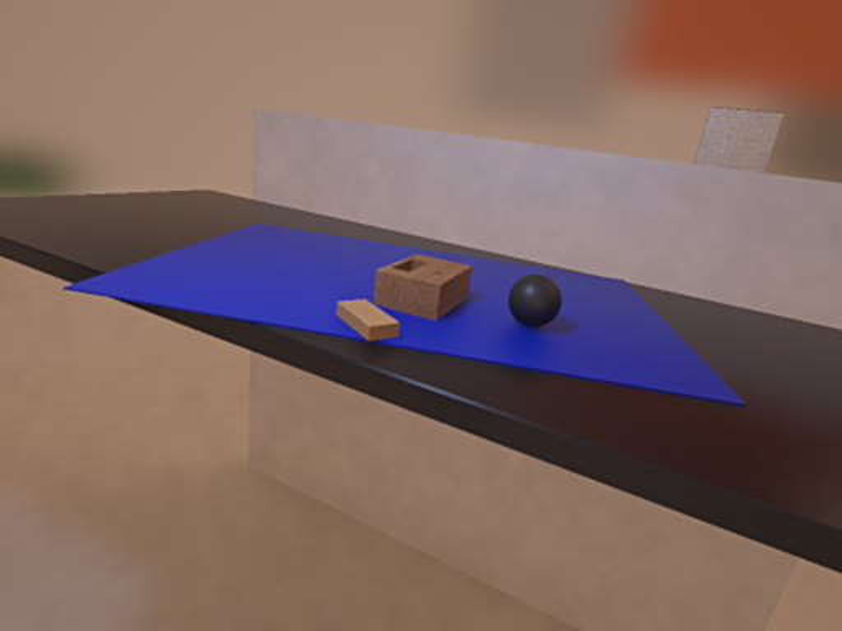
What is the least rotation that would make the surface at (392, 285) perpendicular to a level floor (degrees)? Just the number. 0
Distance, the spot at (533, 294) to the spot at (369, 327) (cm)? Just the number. 17.7
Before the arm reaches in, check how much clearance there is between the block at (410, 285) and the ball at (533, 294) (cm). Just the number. 5.9
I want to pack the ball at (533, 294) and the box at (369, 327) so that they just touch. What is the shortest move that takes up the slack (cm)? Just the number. 13.4
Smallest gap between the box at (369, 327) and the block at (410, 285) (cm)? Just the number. 3.1
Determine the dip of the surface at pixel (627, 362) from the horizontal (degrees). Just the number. 0
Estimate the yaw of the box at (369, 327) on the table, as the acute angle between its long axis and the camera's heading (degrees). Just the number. 37
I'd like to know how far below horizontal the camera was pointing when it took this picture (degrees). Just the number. 20
